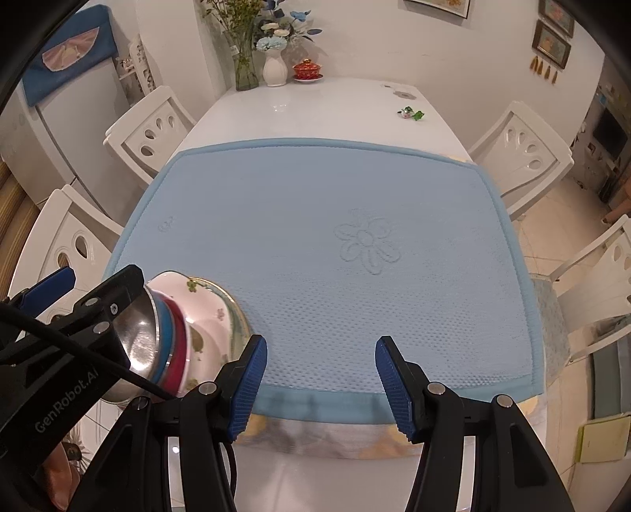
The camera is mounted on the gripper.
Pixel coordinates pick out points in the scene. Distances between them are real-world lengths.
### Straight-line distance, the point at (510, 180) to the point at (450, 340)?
about 66.9 centimeters

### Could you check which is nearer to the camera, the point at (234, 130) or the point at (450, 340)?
the point at (450, 340)

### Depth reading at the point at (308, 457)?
about 21.3 centimeters

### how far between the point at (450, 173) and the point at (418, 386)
about 47.6 centimeters

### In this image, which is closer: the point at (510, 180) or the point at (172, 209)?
the point at (172, 209)

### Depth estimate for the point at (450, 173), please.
about 40.5 centimeters

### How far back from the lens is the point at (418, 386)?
about 7.8 centimeters

